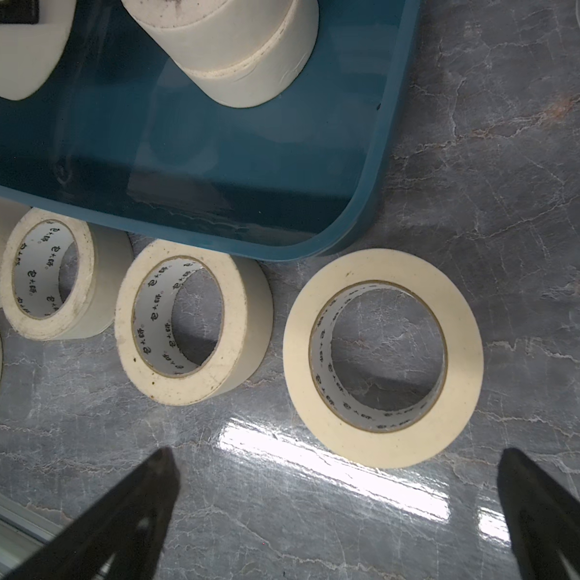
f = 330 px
(1) Please work out how wide the roll located at (x=377, y=438) is. Answer in a sentence.
Solution: To grasp the roll located at (x=377, y=438), the gripper must open about 11.4 centimetres.
